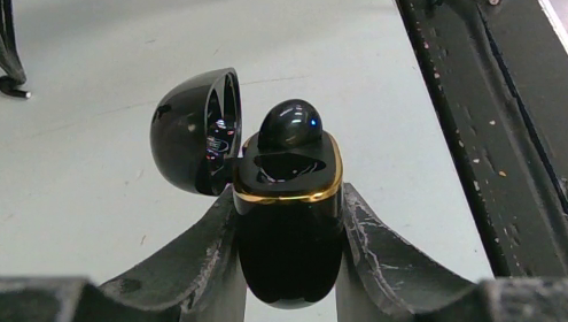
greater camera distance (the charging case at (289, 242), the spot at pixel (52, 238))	The spot at pixel (52, 238).
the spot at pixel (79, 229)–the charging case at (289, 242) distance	32 cm.
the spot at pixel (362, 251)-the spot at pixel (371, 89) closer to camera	The spot at pixel (362, 251).
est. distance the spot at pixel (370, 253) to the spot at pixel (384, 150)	31 cm.
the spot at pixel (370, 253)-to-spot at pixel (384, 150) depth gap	30 cm.
